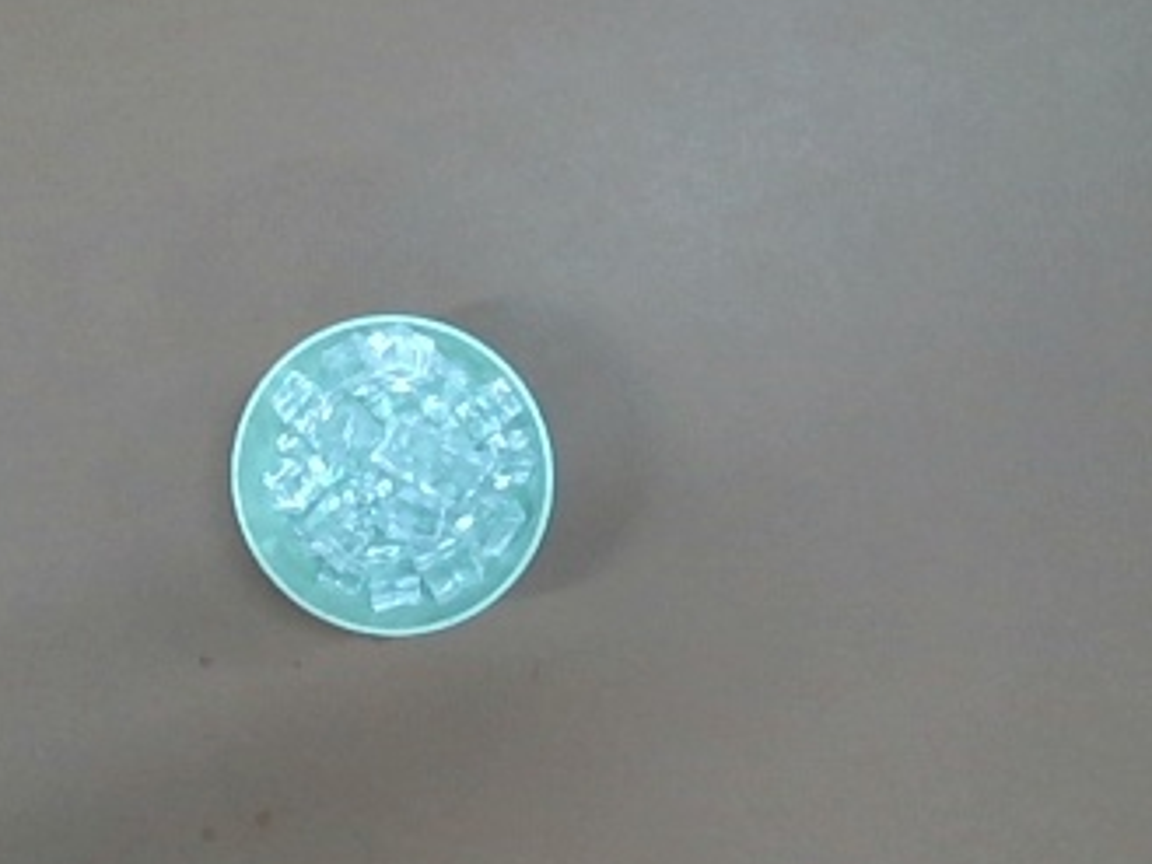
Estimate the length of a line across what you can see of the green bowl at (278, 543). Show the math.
True size ~ 13.5 cm
Opposite edges: (232, 475), (551, 475)
Apparent size = 551 - 232 = 319 px
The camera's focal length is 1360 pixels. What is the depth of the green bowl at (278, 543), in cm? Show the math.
Distance = focal length * true size / apparent size = 1360 * 13.5 / 319 = 57.6 cm
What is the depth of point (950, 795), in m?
0.626
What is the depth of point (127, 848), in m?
0.645
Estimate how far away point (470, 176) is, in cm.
59.8
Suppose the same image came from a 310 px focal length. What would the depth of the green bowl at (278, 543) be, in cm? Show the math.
Distance = focal length * true size / apparent size = 310 * 13.5 / 319 = 13.1 cm
